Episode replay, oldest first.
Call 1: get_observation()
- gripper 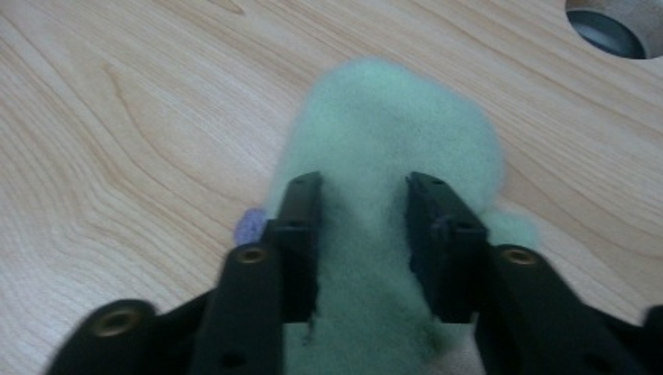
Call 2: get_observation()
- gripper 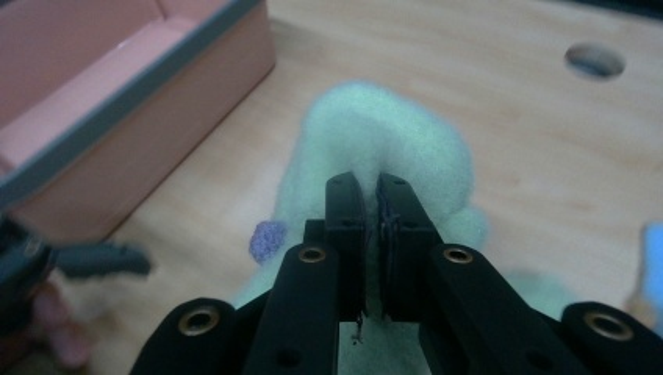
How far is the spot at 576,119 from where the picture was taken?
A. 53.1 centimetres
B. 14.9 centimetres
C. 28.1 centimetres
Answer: C.
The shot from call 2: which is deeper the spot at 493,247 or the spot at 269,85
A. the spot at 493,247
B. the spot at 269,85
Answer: B.
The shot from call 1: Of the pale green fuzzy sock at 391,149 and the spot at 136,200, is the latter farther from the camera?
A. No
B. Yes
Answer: B.
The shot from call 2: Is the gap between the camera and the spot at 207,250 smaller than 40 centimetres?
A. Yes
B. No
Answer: A.
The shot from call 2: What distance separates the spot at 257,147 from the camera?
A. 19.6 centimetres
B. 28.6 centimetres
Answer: B.
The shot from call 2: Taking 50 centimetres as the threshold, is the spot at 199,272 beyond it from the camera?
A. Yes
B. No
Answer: B.
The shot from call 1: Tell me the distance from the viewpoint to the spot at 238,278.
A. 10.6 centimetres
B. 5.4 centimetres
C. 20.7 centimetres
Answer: B.
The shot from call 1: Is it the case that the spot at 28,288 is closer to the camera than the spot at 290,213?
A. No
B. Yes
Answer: A.
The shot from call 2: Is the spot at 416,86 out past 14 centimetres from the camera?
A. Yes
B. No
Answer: A.
